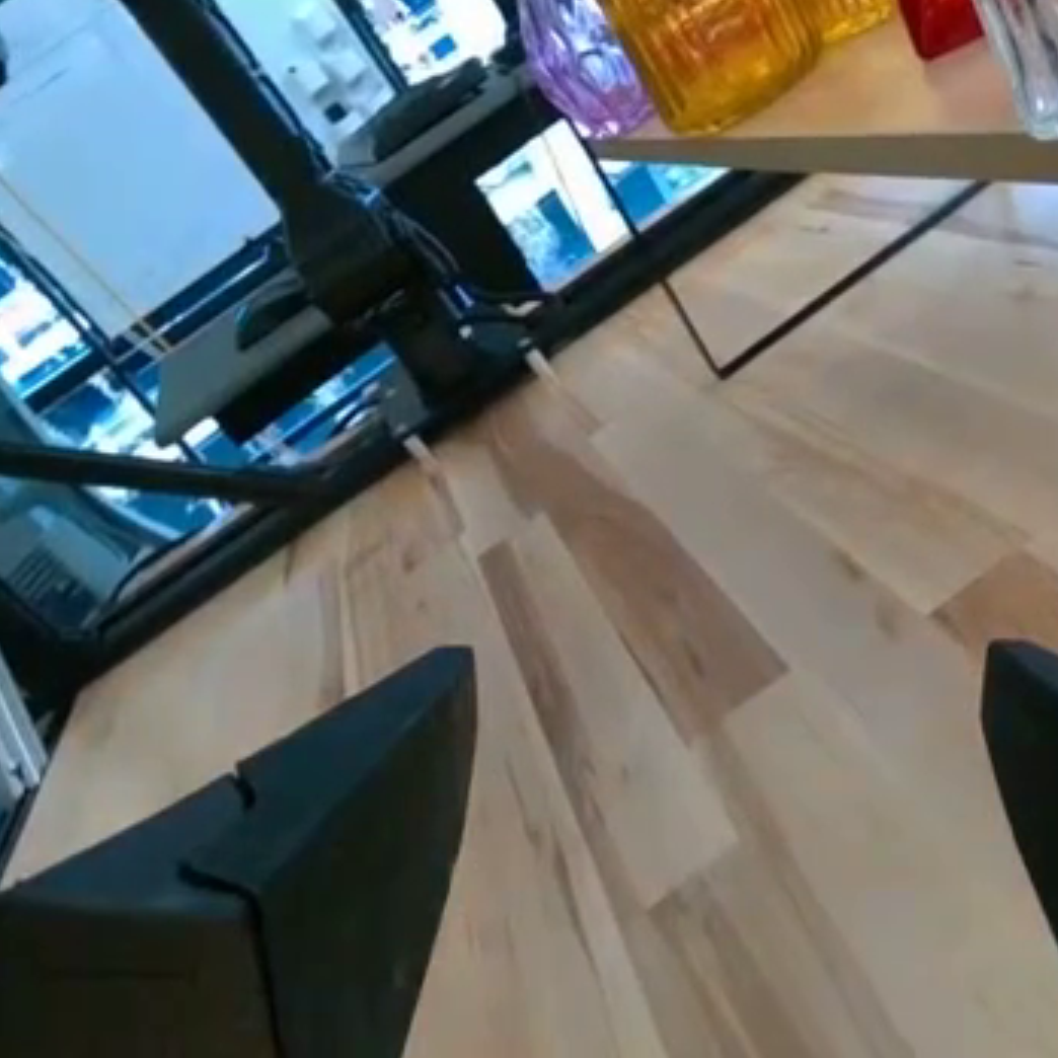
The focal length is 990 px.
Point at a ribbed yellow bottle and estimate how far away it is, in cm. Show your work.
Pixel: (715, 25)
Edge pixels: (627, 50), (816, 50)
Size in pixels = 816 - 627 = 189 px
Real size ≈ 6.2 cm
Distance from the camera = focal length * real size / size in pixels = 990 * 6.2 / 189 = 32.5 cm
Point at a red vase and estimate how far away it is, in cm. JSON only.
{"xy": [937, 25], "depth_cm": 25.6}
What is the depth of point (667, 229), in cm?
76.9
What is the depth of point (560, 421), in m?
0.63
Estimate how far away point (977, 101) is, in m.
0.22
